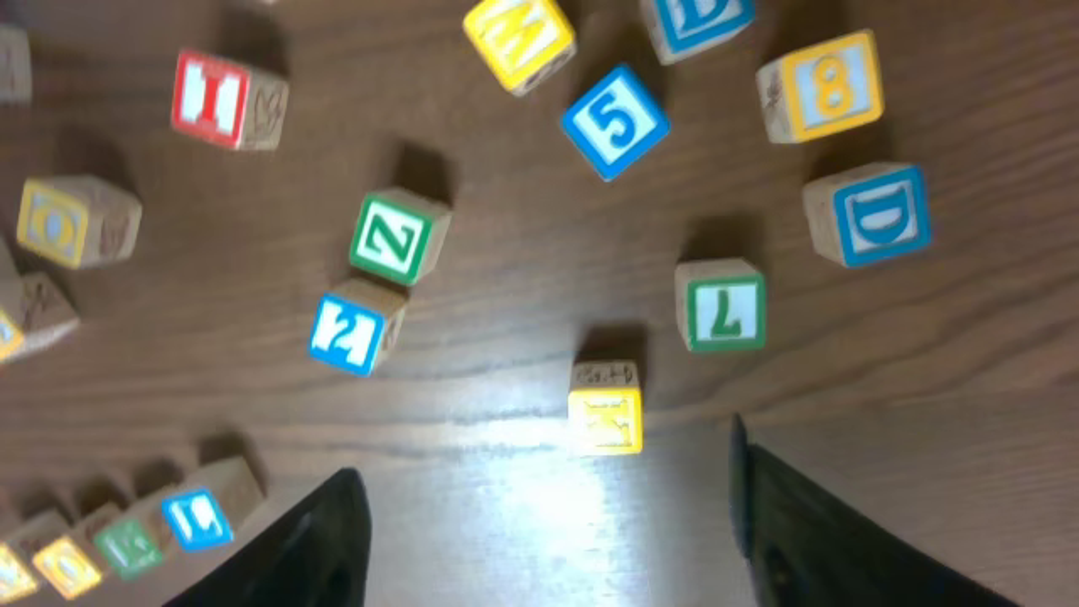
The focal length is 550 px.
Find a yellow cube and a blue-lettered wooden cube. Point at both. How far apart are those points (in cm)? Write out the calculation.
Yellow cube: at (604, 393), depth ≈ 22.8 cm
Blue-lettered wooden cube: at (867, 203), depth ≈ 19.5 cm
Gap in the image plane ≈ 11.7 cm
Depth gap = 22.8 - 19.5 = 3.3 cm
Straight-line distance = √(gap in the image plane² + depth gap²) = √(11.7² + 3.3²) = 12.2 cm
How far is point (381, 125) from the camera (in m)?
0.238
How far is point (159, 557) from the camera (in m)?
0.281
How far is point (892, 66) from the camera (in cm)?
21.1
